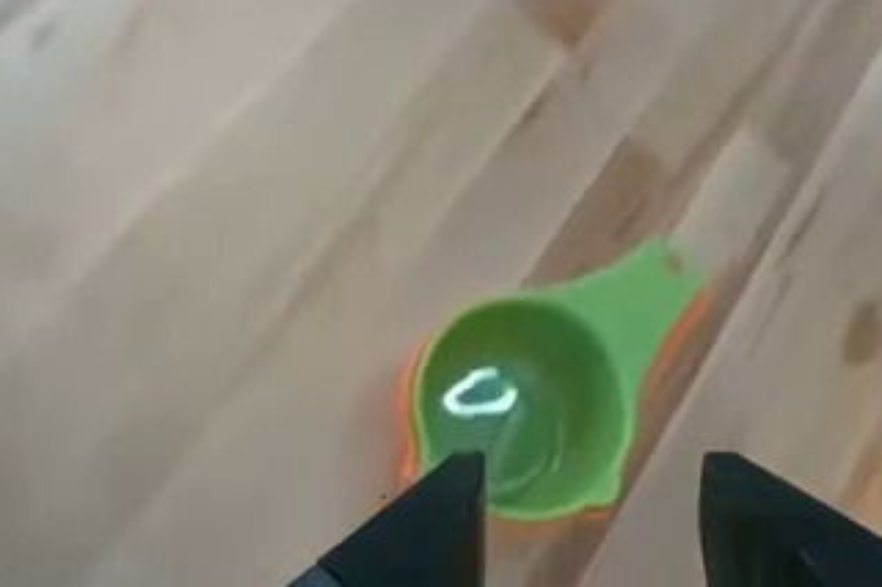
The separation between the fingertips and the green plastic measuring cup measures 22.9 cm.
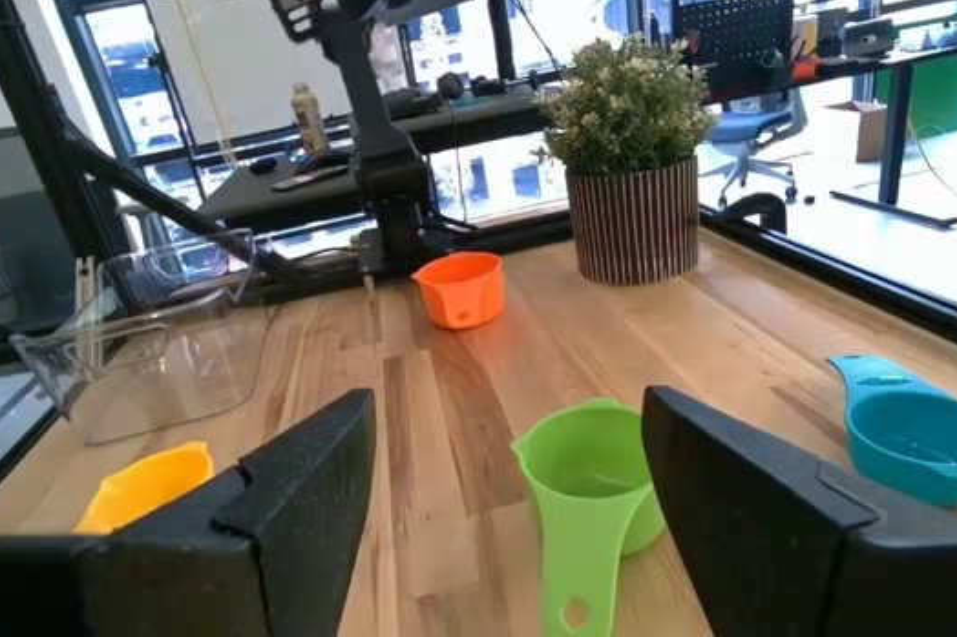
The separation between the fingertips and the light blue cup measures 31.7 cm.
